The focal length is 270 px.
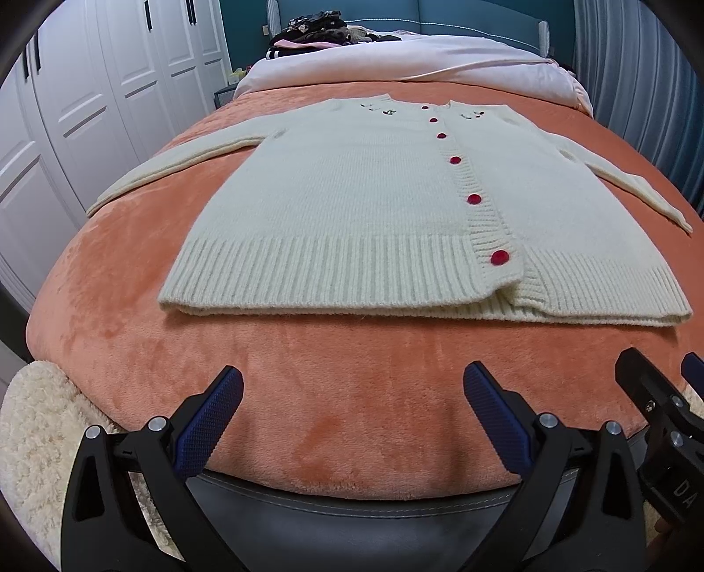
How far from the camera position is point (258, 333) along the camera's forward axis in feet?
0.504

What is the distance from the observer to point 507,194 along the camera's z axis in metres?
0.216

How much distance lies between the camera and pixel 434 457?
0.355 feet

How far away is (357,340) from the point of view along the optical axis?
14.9 centimetres

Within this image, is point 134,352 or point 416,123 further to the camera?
point 416,123

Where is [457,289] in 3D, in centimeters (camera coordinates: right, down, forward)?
(6.0, 0.1, 14.7)

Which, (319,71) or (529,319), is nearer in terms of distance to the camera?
(529,319)

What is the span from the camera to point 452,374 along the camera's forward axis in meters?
0.133

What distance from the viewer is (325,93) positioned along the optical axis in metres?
0.612

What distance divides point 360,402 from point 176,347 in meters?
0.121

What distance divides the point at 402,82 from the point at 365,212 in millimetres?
831

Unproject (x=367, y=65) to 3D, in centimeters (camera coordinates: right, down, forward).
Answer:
(5.0, -77.5, 71.4)

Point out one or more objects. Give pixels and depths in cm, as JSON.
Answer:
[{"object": "cream knit cardigan", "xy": [352, 211], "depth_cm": 20.7}, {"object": "orange bed blanket", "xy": [352, 374], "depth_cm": 13.8}]

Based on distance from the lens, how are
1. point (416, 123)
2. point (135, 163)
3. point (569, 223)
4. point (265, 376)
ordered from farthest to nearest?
1. point (135, 163)
2. point (416, 123)
3. point (569, 223)
4. point (265, 376)

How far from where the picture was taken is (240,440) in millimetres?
117

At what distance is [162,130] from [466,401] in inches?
64.81

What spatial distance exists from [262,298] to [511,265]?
0.153m

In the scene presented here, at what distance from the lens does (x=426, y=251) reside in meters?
0.171
